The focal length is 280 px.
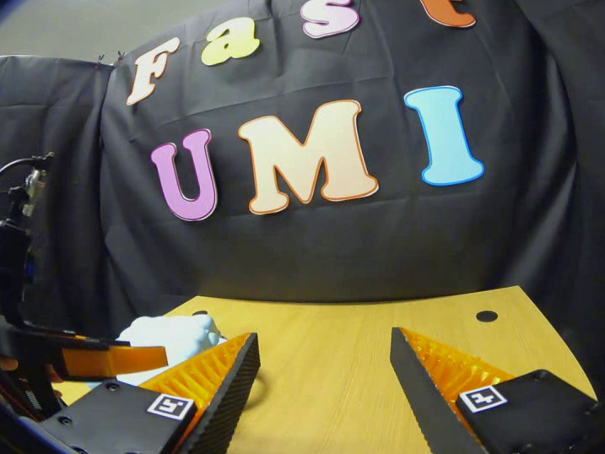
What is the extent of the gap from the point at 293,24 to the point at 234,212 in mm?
832

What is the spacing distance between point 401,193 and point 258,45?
809 mm

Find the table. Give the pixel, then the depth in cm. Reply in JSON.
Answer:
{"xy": [330, 407], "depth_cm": 39.0}

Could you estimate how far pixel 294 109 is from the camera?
768 millimetres

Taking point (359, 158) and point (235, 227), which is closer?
point (359, 158)

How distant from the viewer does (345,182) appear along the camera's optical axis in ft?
2.40

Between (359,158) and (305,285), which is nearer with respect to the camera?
(359,158)

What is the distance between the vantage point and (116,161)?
0.99 m

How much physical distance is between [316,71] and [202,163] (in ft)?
1.66

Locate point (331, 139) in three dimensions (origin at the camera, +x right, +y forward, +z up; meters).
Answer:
(0.080, 0.734, 0.283)

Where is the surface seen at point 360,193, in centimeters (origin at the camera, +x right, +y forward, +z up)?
(15.8, 71.9, 10.3)

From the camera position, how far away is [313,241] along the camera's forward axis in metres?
0.78

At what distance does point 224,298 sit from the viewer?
3.145 feet

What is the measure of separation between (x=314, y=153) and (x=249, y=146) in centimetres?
21.7

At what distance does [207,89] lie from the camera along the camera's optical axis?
0.86 m

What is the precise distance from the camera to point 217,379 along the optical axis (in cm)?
9.6

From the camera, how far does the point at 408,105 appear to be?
65.1 cm

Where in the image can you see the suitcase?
(165, 339)
